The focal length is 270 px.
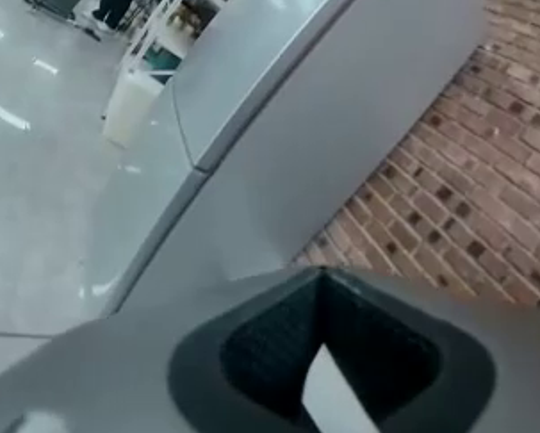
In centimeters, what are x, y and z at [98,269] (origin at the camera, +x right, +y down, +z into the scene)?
(-53.3, 19.0, 82.4)

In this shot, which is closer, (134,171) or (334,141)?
(334,141)

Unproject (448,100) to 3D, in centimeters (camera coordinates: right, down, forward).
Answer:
(59.4, -35.8, 71.2)

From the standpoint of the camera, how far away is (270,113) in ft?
1.649

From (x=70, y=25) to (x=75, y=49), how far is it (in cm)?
55.0

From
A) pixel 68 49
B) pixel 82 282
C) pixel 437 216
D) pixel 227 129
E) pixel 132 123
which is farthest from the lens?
pixel 68 49

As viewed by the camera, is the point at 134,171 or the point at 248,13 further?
the point at 134,171

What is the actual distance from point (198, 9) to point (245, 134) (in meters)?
2.725

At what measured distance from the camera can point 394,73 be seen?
0.546 meters

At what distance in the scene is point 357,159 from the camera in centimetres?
73.2

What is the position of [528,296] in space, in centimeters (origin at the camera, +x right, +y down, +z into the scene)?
(62.2, 25.4, 51.6)

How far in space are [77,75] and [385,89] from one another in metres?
2.097

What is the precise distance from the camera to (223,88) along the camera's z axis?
0.527m

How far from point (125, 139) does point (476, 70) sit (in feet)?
5.643

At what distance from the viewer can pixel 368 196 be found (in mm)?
893

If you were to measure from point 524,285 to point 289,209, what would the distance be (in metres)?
0.663

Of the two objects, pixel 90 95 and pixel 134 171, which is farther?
pixel 90 95

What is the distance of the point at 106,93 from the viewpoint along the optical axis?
1.712 meters

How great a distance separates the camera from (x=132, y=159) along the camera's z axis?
84.6 centimetres

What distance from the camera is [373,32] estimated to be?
1.438ft

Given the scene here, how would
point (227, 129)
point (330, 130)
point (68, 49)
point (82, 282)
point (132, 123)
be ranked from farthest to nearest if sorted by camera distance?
point (68, 49)
point (132, 123)
point (82, 282)
point (330, 130)
point (227, 129)

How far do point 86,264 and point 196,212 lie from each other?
1.901 feet

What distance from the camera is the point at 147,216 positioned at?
0.640 meters
